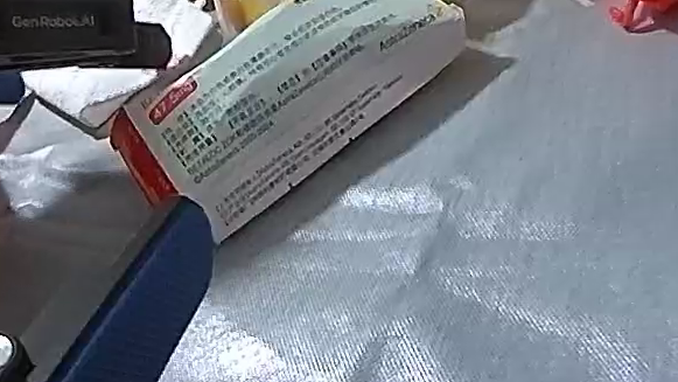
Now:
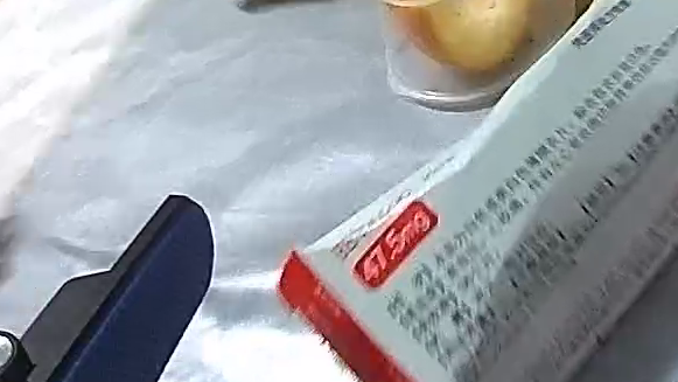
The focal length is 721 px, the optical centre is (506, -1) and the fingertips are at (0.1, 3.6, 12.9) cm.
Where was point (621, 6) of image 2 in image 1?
out of view
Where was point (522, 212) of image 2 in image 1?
[242, 85]
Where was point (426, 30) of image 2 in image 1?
[239, 14]
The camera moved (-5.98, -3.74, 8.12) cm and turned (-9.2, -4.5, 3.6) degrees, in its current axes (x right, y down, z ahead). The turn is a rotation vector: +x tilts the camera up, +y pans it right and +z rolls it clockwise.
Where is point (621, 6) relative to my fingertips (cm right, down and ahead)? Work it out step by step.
In image 1: out of view, so can't triangulate
Depth by eye ≈ 13.7 cm
Right of the camera = (x - centre x) · depth / focal length = (621 - 506) · 13.7 / 721 = 2.2 cm
Down from the camera = (y - centre y) · depth / focal length = (6 - (-1)) · 13.7 / 721 = 0.1 cm
Offset = (right, down, depth) - fingertips = (2.2, 0.1, 13.7) - (0.1, 3.6, 12.9) = (2.1, -3.5, 0.8) cm
Would closing now pinch that exact spot? no
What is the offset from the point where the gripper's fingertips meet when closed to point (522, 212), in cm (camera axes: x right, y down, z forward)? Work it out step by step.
In image 1: (242, 85)
Lens distortion: significant, but it mostly cancels in the depth
Corrected for the turn = (242, 85) rotated by (9.2, 4.5, -3.6) degrees = (308, -18)
Parallax in y = -18 - 212 = -230 px
Pixels from centre = -18 - (-1) = -17 px
Depth = (focal length · move down - pixels from centre · move ahead) / parallax = (721 · (-3.74) - (-17) · 8.12) / (-230) = (-2696.54 - (-138.04)) / (-230) = -2558.5 / (-230) = 11.1 cm
Right of the camera = (x - centre x) · depth / focal length = (522 - 506) · 11.1 / 721 = 0.2 cm
Down from the camera = (y - centre y) · depth / focal length = (212 - (-1)) · 11.1 / 721 = 3.3 cm
Offset = (right, down, depth) - fingertips = (0.2, 3.3, 11.1) - (0.1, 3.6, 12.9) = (0.1, -0.3, -1.8) cm
Would closing now pinch that exact spot? yes
